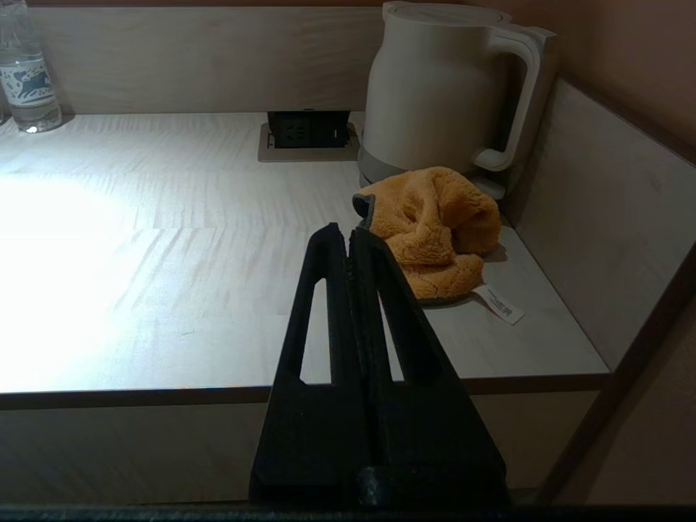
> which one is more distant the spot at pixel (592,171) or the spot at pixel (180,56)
the spot at pixel (180,56)
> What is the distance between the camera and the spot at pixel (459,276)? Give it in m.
around 0.396 metres
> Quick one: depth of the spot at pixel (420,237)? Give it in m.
around 0.382 metres
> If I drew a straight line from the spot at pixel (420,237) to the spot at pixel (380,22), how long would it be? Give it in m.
around 0.430 metres
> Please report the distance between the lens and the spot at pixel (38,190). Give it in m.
around 0.518 metres
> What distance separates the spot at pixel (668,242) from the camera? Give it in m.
around 0.303 metres
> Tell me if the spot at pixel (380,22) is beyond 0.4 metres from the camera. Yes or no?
yes
